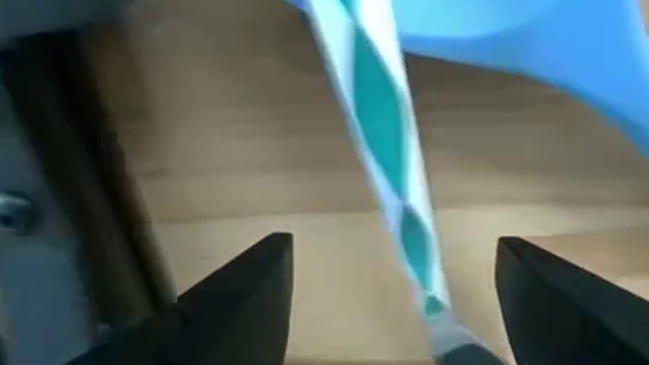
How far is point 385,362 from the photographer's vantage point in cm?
15.1

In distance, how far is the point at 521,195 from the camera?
12.1 cm

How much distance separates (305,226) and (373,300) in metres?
0.03

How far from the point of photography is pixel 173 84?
11.2 cm

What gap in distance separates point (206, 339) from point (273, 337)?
2.4cm

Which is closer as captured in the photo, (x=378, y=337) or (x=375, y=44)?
(x=375, y=44)

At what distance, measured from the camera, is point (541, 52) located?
88mm

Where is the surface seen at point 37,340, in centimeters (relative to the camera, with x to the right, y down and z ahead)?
(-5.6, 3.1, 10.8)

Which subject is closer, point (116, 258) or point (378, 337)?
point (116, 258)

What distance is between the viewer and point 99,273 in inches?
4.33

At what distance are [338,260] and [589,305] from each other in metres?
0.07

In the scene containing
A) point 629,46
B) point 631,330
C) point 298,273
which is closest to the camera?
point 631,330

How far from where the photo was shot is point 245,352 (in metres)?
0.07

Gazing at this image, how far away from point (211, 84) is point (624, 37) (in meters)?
0.08

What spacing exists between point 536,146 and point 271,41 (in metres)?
0.06

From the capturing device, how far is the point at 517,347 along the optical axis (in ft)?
0.30

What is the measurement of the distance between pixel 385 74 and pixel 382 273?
0.208 feet

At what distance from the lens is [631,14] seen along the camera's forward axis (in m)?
0.09

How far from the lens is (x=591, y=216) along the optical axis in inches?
4.84

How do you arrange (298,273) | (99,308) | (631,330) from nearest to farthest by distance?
(631,330) < (99,308) < (298,273)

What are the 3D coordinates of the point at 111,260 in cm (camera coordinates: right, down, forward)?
(-4.4, 1.6, 11.4)

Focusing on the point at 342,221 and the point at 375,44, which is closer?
the point at 375,44

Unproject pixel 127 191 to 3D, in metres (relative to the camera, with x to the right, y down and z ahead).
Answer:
(-0.044, 0.002, 0.123)
